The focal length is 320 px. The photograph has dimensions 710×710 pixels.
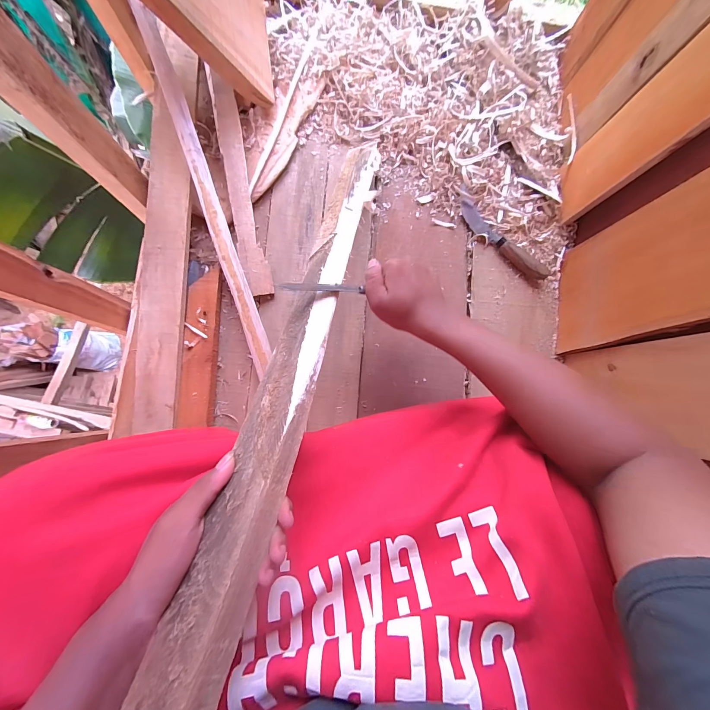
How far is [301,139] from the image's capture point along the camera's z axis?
566 mm

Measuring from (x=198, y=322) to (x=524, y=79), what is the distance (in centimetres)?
72.2

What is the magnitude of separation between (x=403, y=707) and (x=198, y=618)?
16.9 cm

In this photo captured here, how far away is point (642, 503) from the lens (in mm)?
245

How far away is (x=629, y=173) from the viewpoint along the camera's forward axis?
43.2 centimetres

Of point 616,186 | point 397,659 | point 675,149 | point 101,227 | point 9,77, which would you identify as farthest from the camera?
point 101,227

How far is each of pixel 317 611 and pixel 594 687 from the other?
235 mm

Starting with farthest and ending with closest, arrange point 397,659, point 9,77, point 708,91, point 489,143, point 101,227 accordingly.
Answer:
1. point 101,227
2. point 489,143
3. point 708,91
4. point 9,77
5. point 397,659

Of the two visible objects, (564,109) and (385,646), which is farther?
(564,109)

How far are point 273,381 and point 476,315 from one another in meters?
0.378

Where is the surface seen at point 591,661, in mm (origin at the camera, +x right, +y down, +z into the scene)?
(192, 249, 259)

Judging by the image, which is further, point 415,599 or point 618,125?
point 618,125

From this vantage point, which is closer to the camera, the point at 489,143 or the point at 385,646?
the point at 385,646

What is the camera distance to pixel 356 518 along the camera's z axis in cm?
33.1

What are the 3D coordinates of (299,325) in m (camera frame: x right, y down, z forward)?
(-0.060, -0.032, 0.350)

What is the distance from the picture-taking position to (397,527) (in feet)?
1.078

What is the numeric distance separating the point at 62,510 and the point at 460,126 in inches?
29.20

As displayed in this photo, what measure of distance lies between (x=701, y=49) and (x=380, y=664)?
693mm

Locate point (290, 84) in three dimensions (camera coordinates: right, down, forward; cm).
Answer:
(-11.4, -47.7, 56.2)

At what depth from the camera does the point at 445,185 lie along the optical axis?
0.565 meters

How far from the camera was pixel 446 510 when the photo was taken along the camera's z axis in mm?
335

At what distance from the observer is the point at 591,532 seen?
294 mm

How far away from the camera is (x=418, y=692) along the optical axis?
23.9 centimetres
